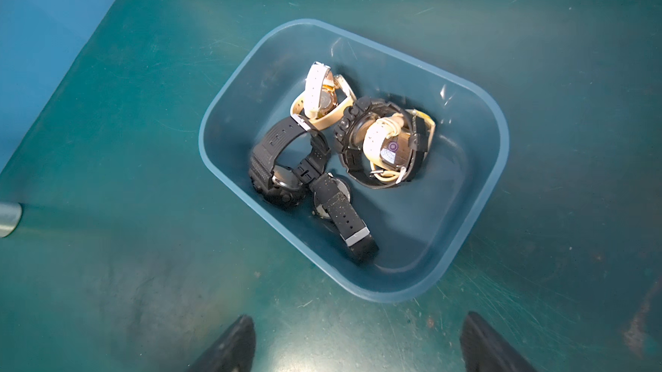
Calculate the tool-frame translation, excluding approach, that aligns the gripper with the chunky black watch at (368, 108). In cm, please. 0.9 cm right and 5.0 cm up
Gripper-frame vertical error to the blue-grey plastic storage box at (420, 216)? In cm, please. 3.6 cm down
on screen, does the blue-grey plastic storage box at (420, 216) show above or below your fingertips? above
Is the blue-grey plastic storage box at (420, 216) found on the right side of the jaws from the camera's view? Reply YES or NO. YES
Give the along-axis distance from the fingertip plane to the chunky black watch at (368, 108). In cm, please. 16.5 cm
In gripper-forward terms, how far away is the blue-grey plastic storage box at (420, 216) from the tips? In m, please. 0.139 m
